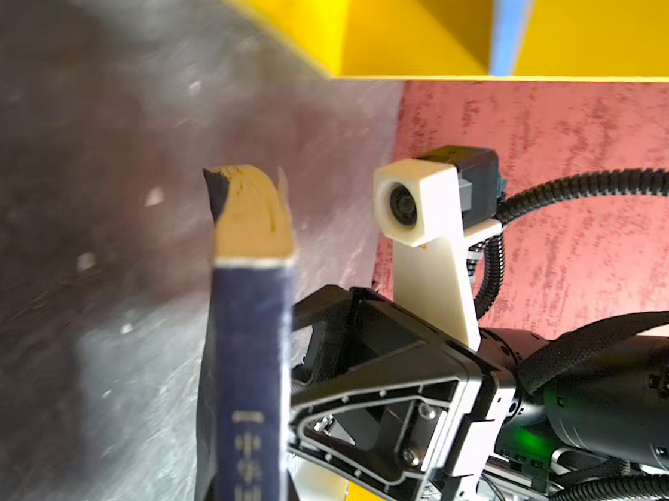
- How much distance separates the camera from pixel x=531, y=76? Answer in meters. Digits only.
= 0.346
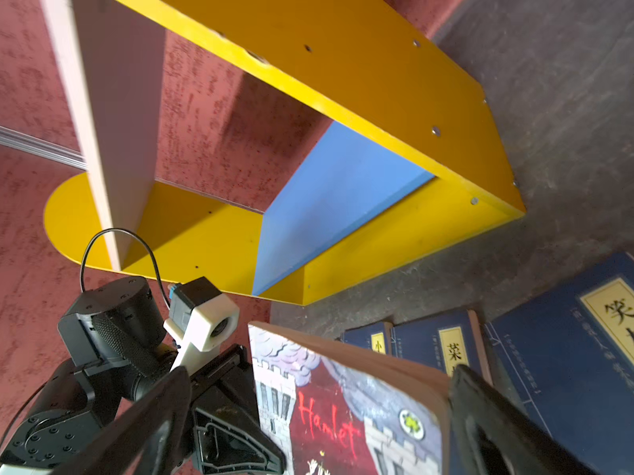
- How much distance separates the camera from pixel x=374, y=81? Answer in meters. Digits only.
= 0.219
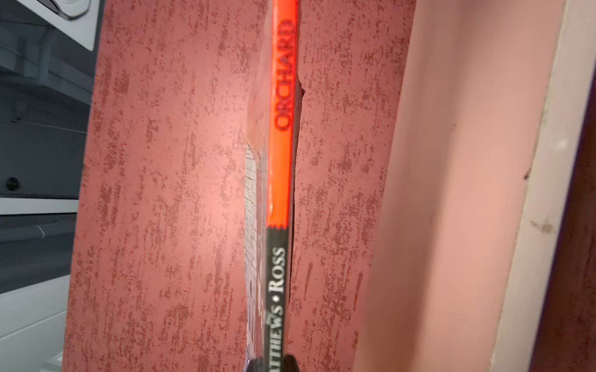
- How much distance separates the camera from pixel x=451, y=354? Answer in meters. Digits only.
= 0.127
